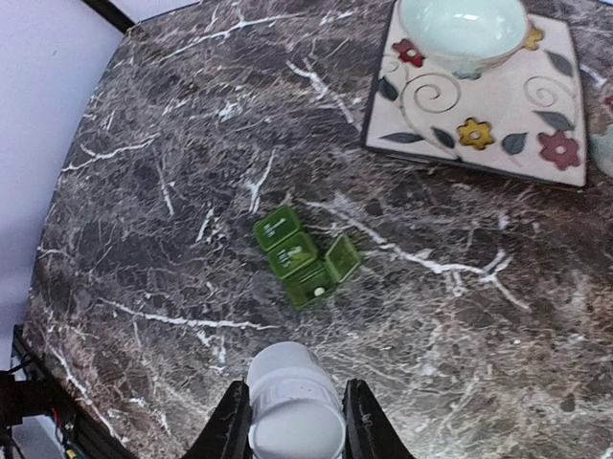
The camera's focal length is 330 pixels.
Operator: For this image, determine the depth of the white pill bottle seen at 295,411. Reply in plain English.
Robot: 0.084 meters or so.
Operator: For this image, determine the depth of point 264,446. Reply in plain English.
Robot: 0.080 meters or so.
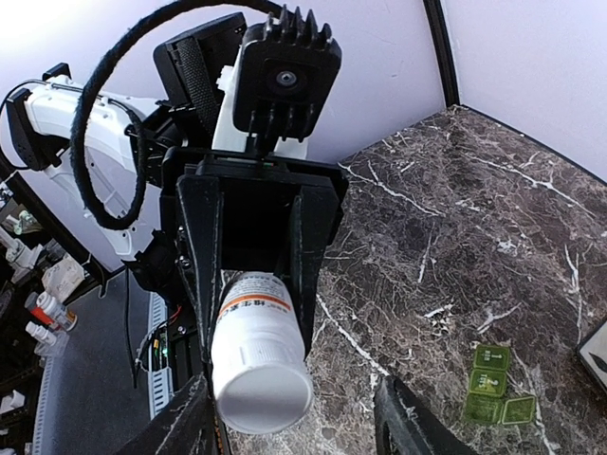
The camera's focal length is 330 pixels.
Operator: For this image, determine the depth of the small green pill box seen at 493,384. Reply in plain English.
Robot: 0.267 meters or so.
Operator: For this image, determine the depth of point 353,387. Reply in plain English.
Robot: 0.354 meters or so.
